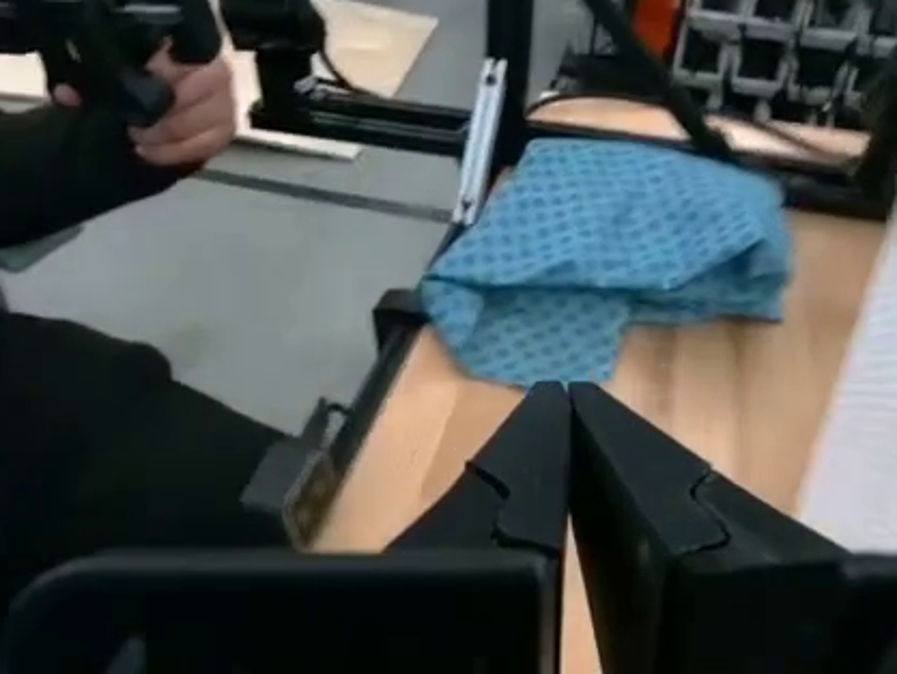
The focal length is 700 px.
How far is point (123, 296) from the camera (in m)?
1.718
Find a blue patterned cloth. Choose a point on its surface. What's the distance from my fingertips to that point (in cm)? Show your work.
Where the fingertips would meet: at (561, 409), depth ~ 10.9 cm
Blue patterned cloth: at (627, 233), depth ~ 51.8 cm
Forward = object depth - fingertip depth = 51.8 - 10.9 = 40.9 cm
Right of the fingertips ~ 8.9 cm
Down from the fingertips ~ -6.1 cm
Total distance = sqrt(forward**2 + right**2 + down**2) = sqrt(40.9**2 + 8.9**2 + (-6.1)**2) = 42.3 cm
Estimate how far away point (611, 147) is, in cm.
59.5
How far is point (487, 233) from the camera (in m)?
0.510
